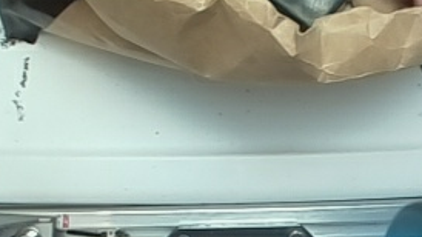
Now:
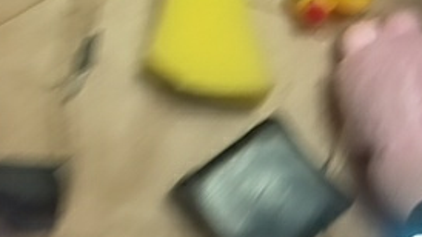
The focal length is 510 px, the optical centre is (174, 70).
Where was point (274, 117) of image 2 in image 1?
out of view
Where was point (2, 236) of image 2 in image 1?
[154, 47]
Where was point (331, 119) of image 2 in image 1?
out of view
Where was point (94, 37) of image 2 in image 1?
out of view
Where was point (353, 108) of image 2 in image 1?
out of view
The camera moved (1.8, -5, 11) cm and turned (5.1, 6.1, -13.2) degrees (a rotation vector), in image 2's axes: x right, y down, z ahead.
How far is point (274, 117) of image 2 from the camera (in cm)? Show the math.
Match in image 1: out of view, so can't triangulate
Depth by eye ≈ 17.8 cm
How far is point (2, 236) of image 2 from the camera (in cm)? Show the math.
Match in image 1: (154, 47)
Lens distortion: small
Corrected for the turn = (154, 47) rotated by (-5.1, -6.1, 13.2) degrees = (100, 82)
Disparity in y = 82 - 236 = -154 px
Pixels from centre = 82 - 70 = 12 px
Depth = (focal length × move down - pixels from centre × move ahead) / disparity = (510 × (-5) - 12 × 11) / (-154) = (-2550 - 132) / (-154) = -2682 / (-154) = 17.4 cm
